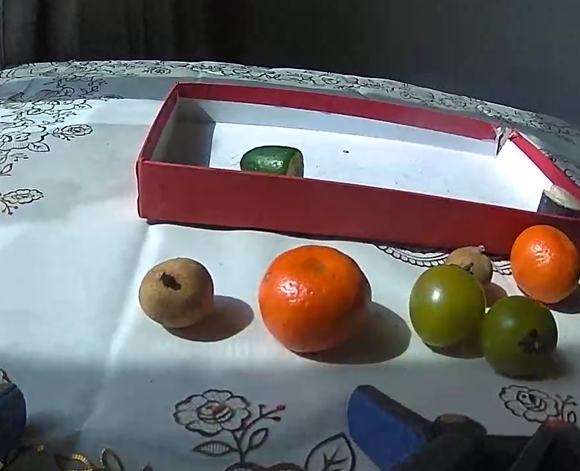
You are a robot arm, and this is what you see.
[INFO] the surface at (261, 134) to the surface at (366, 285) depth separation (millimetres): 204
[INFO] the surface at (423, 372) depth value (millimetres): 190
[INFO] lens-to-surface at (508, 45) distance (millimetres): 1281
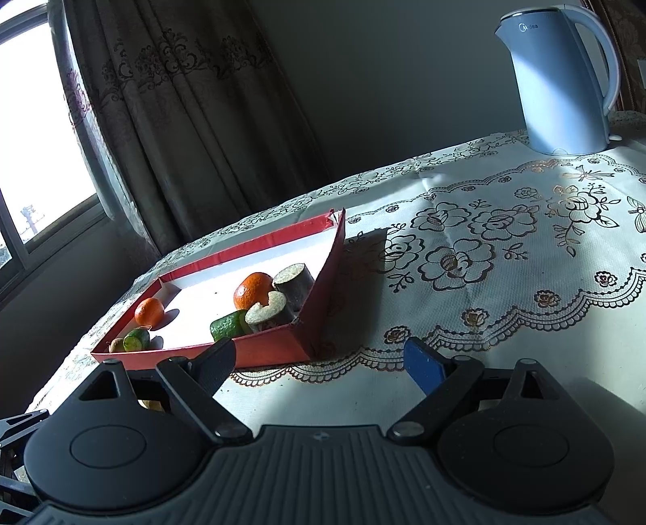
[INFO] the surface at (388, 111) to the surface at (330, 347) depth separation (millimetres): 895
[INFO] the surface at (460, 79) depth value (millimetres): 917
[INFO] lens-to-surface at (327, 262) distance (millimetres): 252
